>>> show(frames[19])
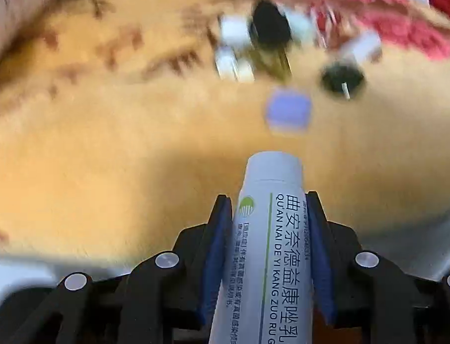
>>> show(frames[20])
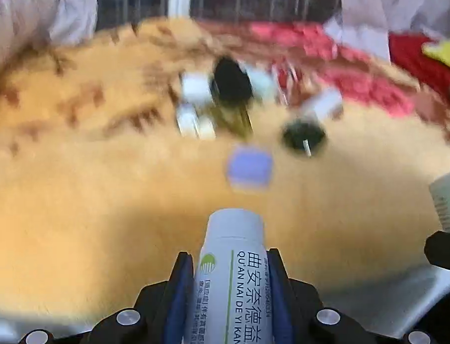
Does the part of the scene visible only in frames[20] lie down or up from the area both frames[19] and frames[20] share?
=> Up.
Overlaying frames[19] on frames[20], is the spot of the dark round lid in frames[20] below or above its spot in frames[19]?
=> Below.
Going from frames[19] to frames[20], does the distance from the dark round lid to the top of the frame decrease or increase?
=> Increase.
